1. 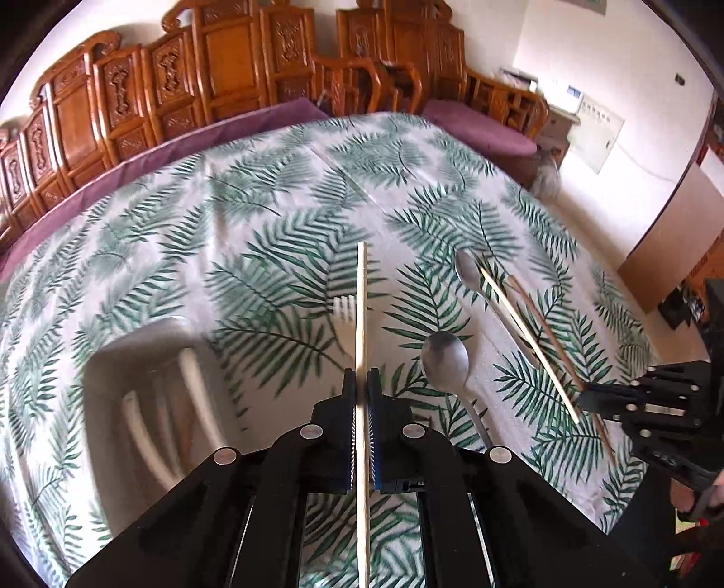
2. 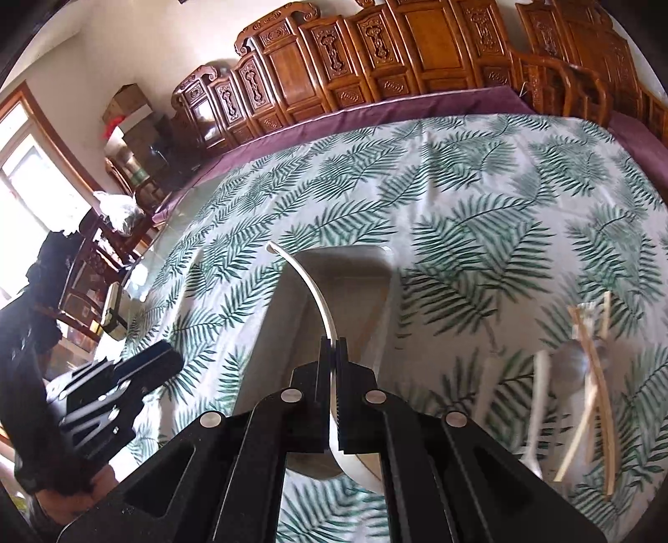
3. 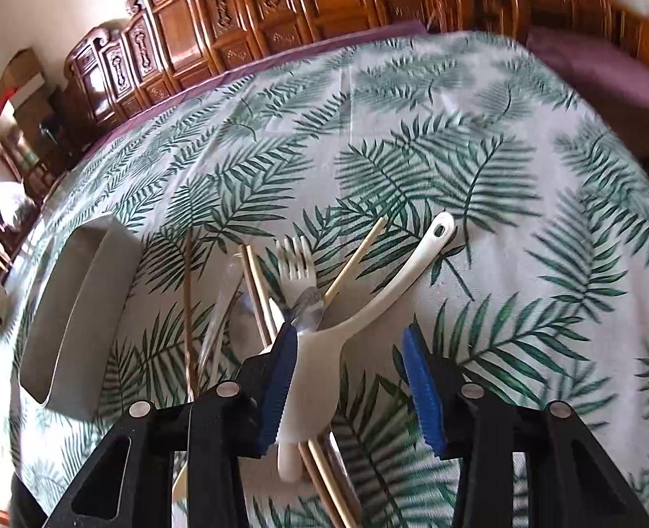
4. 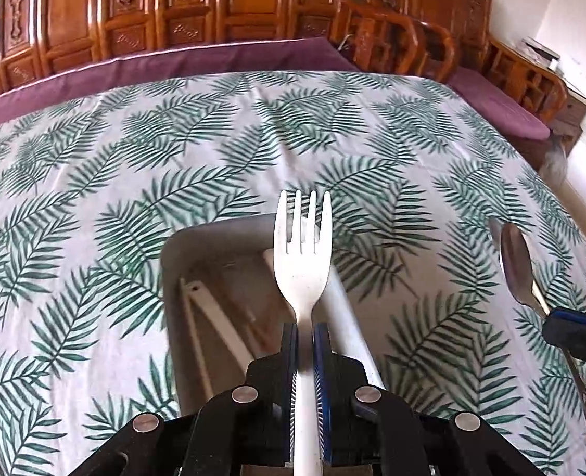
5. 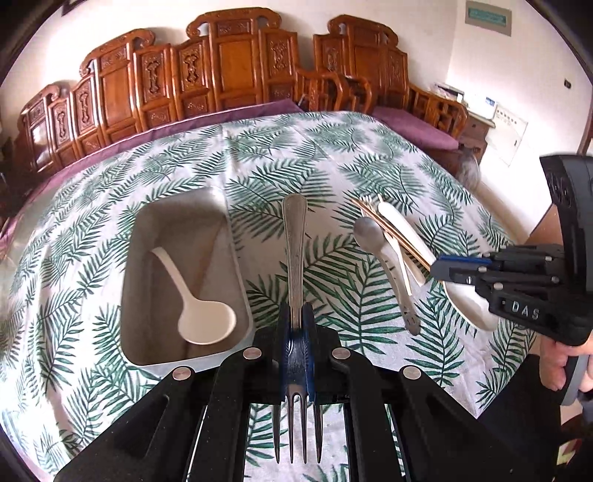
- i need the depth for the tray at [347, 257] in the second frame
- 10.5 in
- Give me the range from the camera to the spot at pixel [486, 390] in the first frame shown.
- 8.3 in
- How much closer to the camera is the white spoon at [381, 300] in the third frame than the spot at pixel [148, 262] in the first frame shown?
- 3.4 in
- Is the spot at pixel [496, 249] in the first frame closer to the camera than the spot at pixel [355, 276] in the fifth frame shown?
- No
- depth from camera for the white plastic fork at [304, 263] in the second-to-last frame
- 5.4 in
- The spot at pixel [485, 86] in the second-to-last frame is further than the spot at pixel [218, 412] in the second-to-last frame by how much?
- 39.5 in
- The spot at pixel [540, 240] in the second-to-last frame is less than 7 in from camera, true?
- No
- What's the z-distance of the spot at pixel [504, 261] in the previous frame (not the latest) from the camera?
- 5.9 in
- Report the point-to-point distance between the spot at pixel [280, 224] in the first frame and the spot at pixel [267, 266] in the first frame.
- 2.6 in
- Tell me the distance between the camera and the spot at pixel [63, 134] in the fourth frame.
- 15.7 in
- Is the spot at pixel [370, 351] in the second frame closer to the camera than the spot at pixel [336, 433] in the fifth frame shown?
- No
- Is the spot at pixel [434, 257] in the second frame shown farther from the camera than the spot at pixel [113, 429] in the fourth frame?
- Yes
